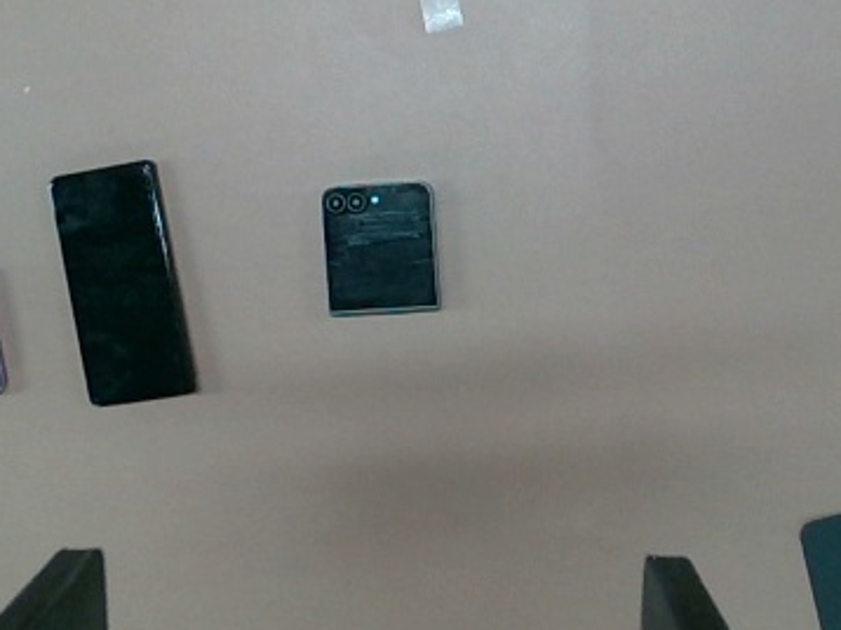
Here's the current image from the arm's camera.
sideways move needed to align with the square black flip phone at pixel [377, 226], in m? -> Measured sideways from the fingers, the position of the square black flip phone at pixel [377, 226] is 0.028 m to the left.
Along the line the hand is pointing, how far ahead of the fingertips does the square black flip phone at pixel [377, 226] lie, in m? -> Projected onto the approach axis, the distance from the fingertips to the square black flip phone at pixel [377, 226] comes to 0.429 m.
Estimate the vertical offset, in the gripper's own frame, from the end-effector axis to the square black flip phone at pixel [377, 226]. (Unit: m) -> In the gripper frame, the vertical correction needed to align with the square black flip phone at pixel [377, 226] is 0.028 m up.
